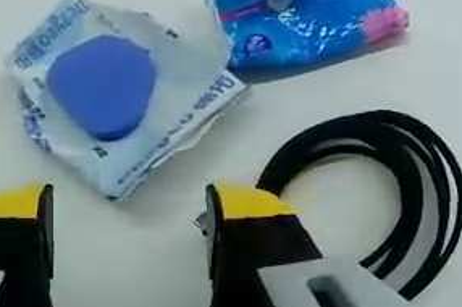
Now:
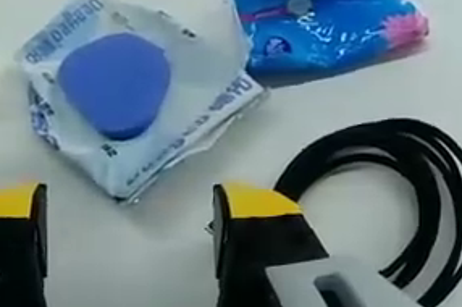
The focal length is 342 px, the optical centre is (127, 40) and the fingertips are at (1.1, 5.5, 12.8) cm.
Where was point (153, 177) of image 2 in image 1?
[142, 176]
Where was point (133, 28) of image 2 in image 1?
[118, 30]
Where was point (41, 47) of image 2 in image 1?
[30, 52]
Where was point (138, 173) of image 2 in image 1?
[127, 173]
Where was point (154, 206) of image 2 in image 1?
[143, 204]
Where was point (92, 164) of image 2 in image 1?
[85, 165]
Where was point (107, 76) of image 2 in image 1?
[94, 78]
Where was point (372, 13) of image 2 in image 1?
[351, 8]
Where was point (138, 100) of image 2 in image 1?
[125, 102]
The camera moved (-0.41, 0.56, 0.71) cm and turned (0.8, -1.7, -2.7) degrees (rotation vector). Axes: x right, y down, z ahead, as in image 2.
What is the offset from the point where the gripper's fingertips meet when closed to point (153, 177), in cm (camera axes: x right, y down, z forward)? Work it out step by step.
Match in image 1: (142, 176)
Lens distortion: small
Corrected for the turn = (142, 176) rotated by (-0.8, 1.7, 2.7) degrees = (146, 183)
Shift in x = 146 - 153 = -7 px, too small to triangulate
Estimated depth: about 16.0 cm
Right of the camera: about 1.3 cm
Down from the camera: about 6.8 cm
From the fingertips = (right, down, depth) - fingertips = (1.3, 6.8, 16.0) - (1.1, 5.5, 12.8) = (0.2, 1.3, 3.2) cm
Between the fingers? no
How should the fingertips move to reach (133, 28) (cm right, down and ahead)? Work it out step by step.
Match in image 1: (118, 30)
Lens distortion: small
Corrected for the turn = (118, 30) rotated by (-0.8, 1.7, 2.7) degrees = (129, 35)
Shift in y = 35 - 28 = 7 px, too small to triangulate
Estimated depth: about 28.4 cm
Right of the camera = (x - centre x) * depth / focal length = (133 - 127) * 28.4 / 342 = 0.5 cm
Down from the camera = (y - centre y) * depth / focal length = (28 - 40) * 28.4 / 342 = -1.0 cm
From the fingertips = (right, down, depth) - fingertips = (0.5, -1.0, 28.4) - (1.1, 5.5, 12.8) = (-0.6, -6.5, 15.6) cm
Between the fingers? no
